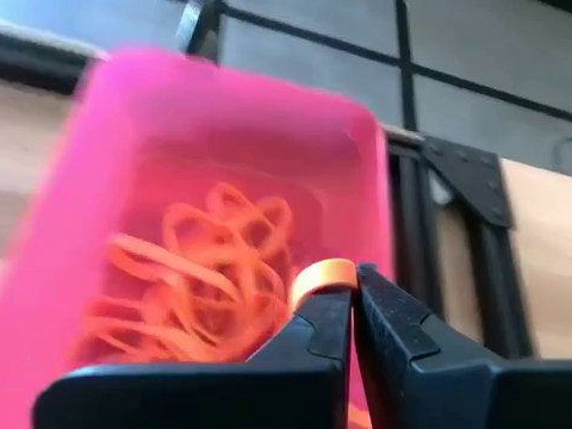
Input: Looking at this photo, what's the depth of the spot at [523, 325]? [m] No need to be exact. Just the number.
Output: 0.21
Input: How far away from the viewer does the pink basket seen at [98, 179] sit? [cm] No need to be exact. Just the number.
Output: 18
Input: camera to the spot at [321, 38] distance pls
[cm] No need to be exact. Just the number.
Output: 169
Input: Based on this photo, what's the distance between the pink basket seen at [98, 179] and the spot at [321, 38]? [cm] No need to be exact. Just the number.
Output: 170
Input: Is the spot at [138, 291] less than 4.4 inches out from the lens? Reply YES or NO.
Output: NO
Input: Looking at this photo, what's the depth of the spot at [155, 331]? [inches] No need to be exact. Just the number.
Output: 7
